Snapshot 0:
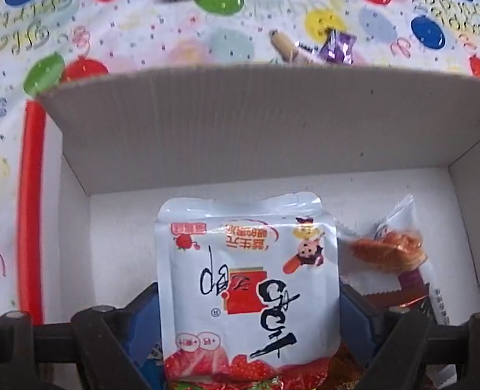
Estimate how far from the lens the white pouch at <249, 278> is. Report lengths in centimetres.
roughly 14.1 centimeters

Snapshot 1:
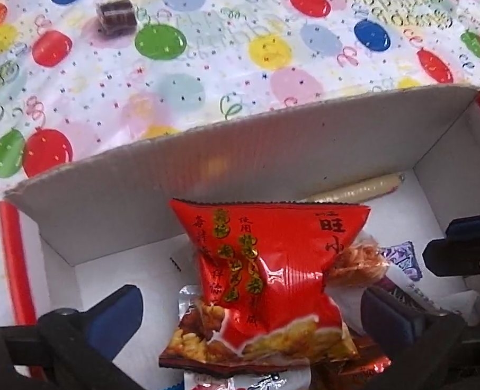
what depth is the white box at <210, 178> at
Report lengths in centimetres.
roughly 20.9 centimeters

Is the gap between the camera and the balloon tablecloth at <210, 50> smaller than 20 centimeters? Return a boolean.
false

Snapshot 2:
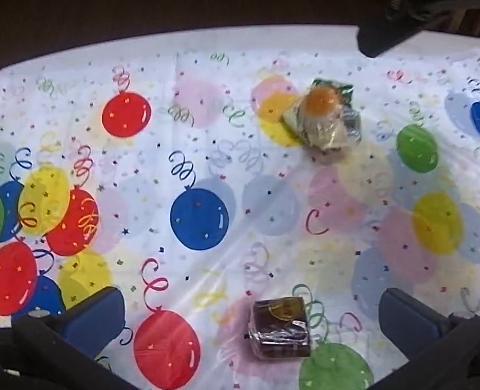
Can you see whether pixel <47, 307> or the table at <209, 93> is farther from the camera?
the table at <209, 93>

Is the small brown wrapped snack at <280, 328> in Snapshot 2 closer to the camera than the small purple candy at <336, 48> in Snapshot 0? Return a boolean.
true

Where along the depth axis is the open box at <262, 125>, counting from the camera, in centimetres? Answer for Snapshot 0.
roughly 20.3 centimeters

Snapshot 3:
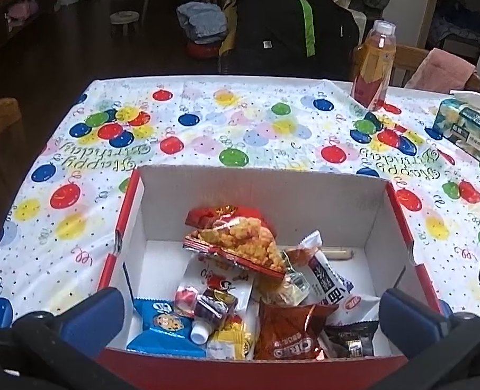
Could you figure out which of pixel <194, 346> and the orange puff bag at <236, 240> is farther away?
the orange puff bag at <236, 240>

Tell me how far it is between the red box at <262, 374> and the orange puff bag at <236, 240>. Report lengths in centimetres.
roughly 14.8 centimeters

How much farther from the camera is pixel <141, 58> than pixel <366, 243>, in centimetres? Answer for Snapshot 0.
roughly 7.4 centimeters

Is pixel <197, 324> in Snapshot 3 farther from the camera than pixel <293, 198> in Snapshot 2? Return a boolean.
true

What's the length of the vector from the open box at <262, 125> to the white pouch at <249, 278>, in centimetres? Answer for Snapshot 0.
roughly 9.1 centimeters

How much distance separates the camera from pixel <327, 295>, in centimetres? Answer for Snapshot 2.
roughly 23.6 centimeters

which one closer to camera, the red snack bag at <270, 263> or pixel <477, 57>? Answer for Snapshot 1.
the red snack bag at <270, 263>

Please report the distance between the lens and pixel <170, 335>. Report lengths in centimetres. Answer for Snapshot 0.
roughly 13.7 centimeters

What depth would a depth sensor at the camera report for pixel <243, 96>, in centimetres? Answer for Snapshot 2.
roughly 31.5 centimeters

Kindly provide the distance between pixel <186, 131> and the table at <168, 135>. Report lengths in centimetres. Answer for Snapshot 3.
roughly 3.3 centimeters

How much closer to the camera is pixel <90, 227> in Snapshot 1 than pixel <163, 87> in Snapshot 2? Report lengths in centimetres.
11.1 centimeters

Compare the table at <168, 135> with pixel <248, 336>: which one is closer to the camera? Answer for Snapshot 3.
pixel <248, 336>

